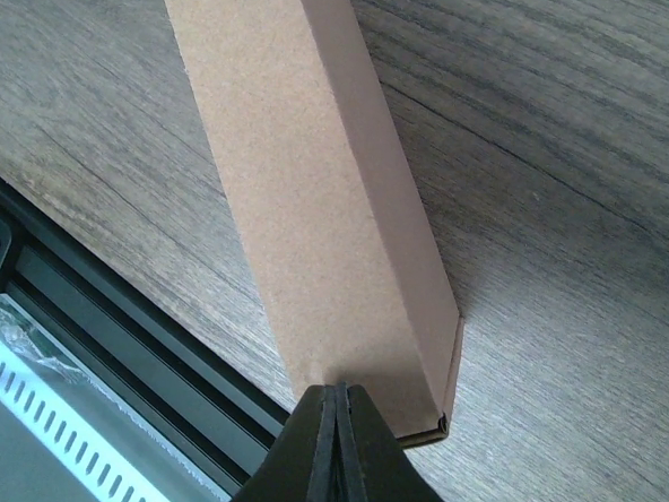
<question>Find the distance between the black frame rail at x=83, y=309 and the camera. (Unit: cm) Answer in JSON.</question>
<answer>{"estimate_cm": 28.7}</answer>
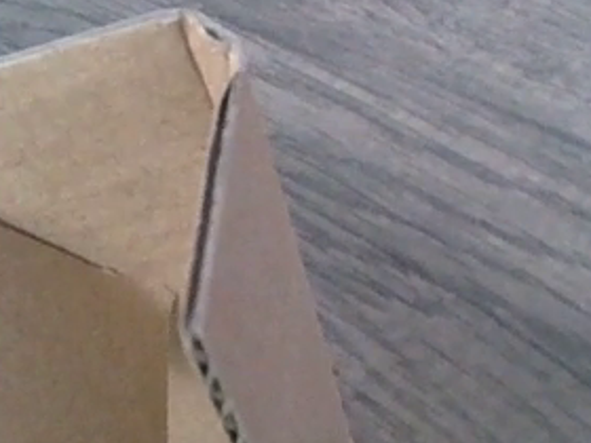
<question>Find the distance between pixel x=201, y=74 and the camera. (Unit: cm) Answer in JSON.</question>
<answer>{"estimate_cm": 9.4}</answer>
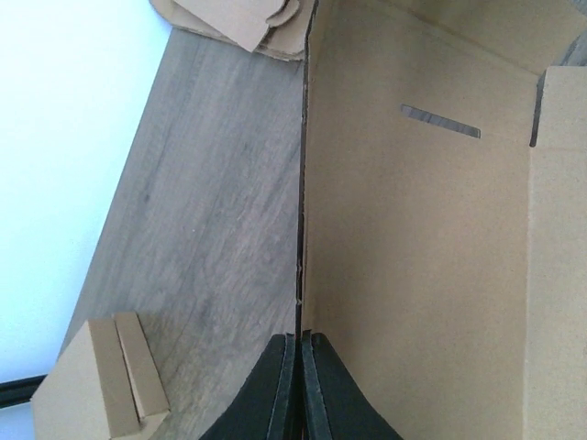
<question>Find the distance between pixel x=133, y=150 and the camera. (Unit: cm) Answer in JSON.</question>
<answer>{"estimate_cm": 51.5}</answer>
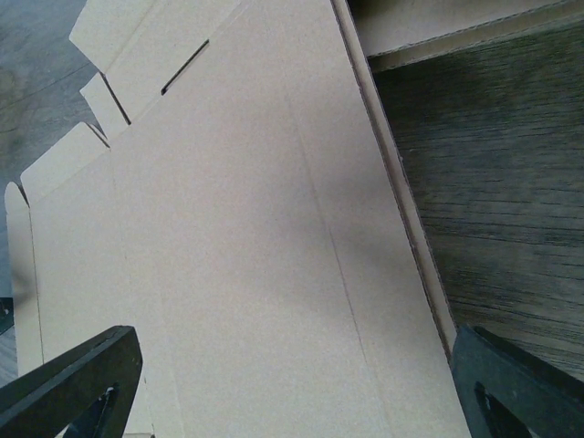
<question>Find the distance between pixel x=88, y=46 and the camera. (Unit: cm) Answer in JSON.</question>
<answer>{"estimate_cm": 21.8}</answer>
